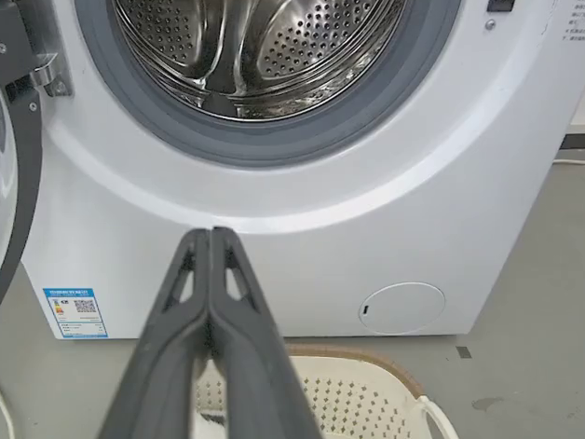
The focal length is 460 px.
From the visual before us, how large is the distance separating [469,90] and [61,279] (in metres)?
0.510

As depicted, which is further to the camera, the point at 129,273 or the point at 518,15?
the point at 129,273

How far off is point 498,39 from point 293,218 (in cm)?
26.1

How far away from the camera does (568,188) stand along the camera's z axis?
1.039 meters

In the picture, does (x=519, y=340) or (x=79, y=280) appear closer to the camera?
(x=79, y=280)

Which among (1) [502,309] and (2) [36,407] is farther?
(1) [502,309]

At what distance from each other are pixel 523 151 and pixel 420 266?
17.2 centimetres

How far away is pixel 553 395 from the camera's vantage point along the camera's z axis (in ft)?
2.163

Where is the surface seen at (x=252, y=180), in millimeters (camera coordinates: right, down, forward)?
(-44, -44, 504)

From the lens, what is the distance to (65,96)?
0.428 meters

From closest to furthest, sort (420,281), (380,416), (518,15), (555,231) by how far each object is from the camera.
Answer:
(518,15) → (380,416) → (420,281) → (555,231)

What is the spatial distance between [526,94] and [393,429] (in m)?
0.365

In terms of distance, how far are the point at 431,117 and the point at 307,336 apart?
0.357 metres

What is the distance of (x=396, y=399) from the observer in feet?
1.614

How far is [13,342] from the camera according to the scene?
63.9 cm

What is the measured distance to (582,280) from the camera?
2.744ft

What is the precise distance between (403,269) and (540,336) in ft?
1.000

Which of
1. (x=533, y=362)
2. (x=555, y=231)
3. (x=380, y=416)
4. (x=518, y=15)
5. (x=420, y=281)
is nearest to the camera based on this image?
(x=518, y=15)

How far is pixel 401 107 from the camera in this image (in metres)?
0.483

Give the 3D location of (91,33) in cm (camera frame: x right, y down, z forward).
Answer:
(-18.1, -17.1, 39.8)

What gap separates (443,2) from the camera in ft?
1.390

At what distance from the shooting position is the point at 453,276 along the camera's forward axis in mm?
609

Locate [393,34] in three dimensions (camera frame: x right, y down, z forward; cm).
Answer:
(9.5, -17.6, 45.7)
